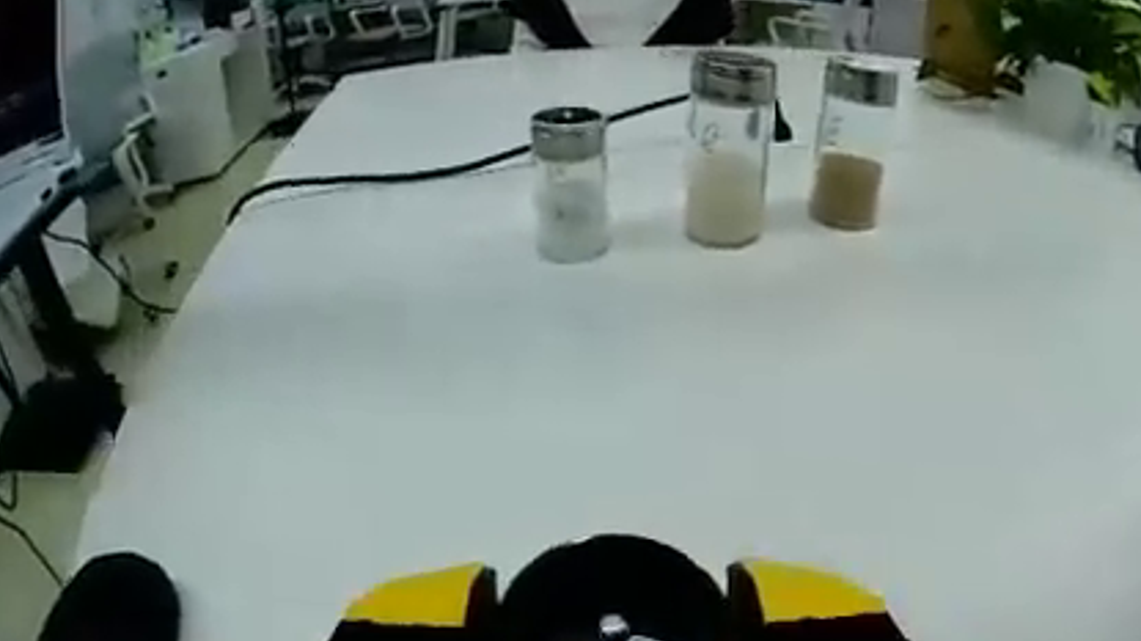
Q: Compared to the seasoning bottle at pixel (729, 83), is the potted plant more to the left or to the right in this photo?
A: right
Q: Okay, so there's the seasoning bottle. Is the potted plant farther from the camera than that, or closer?
A: farther
Q: I'm curious, is the seasoning bottle narrower than 90 millimetres? (Y/N)
A: Y
